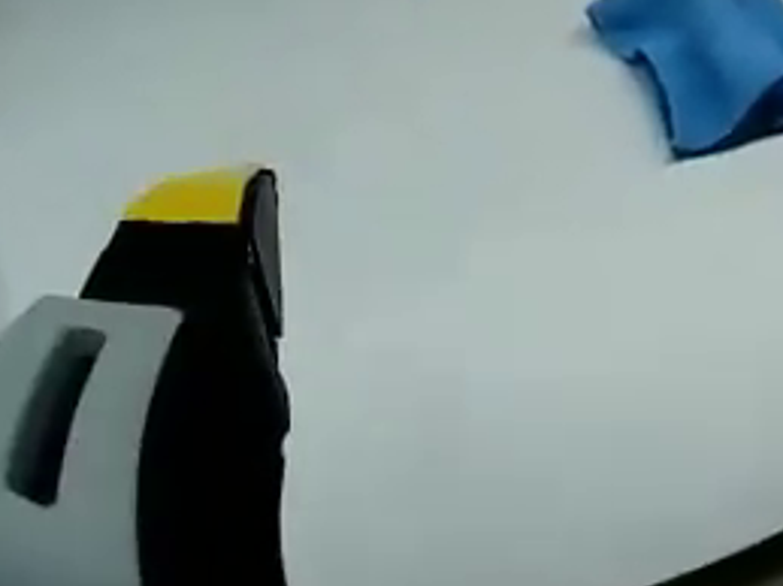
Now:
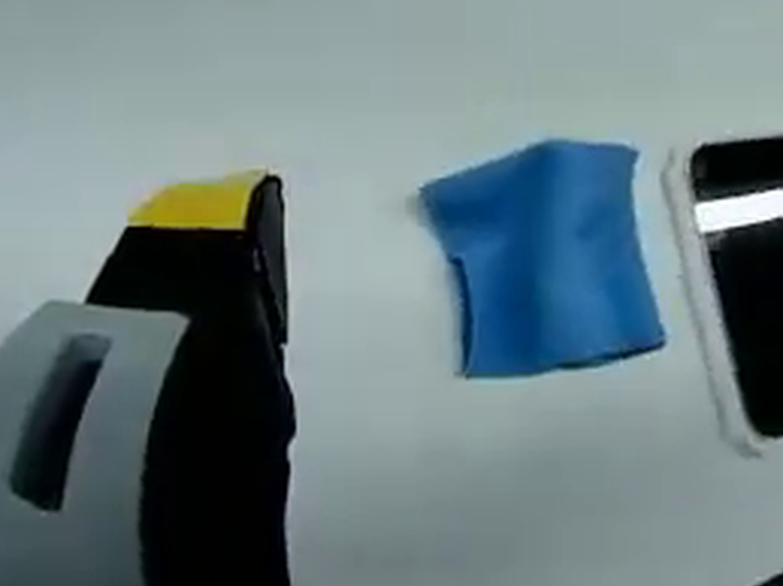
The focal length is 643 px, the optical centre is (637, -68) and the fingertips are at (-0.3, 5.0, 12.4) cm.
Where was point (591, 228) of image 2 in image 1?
out of view
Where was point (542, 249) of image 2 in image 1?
[710, 24]
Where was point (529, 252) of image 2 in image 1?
[700, 32]
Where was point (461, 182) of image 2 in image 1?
out of view
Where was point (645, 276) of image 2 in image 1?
out of view
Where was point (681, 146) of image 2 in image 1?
out of view
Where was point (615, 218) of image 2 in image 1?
out of view
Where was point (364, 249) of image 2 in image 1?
[543, 80]
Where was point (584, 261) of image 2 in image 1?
[749, 23]
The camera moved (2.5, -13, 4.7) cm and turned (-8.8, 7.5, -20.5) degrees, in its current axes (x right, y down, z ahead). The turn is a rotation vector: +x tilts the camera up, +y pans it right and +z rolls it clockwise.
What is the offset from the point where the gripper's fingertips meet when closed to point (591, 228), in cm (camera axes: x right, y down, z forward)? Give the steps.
In image 1: out of view, so can't triangulate
Estimated depth ≈ 24.8 cm
Right of the camera ≈ -1.9 cm
Down from the camera ≈ 12.4 cm
Offset = (right, down, depth) - fingertips = (-1.9, 12.4, 24.8) - (-0.3, 5.0, 12.4) = (-1.6, 7.4, 12.4) cm
Would the fingertips close on that exact spot? no
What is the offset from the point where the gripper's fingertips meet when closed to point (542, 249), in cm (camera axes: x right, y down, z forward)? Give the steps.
In image 1: (710, 24)
Lens distortion: too large to triangulate
Estimated depth ≈ 23.6 cm
Right of the camera ≈ -3.8 cm
Down from the camera ≈ 12.9 cm
Offset = (right, down, depth) - fingertips = (-3.8, 12.9, 23.6) - (-0.3, 5.0, 12.4) = (-3.5, 7.9, 11.2) cm
Would the fingertips close on that exact spot? no
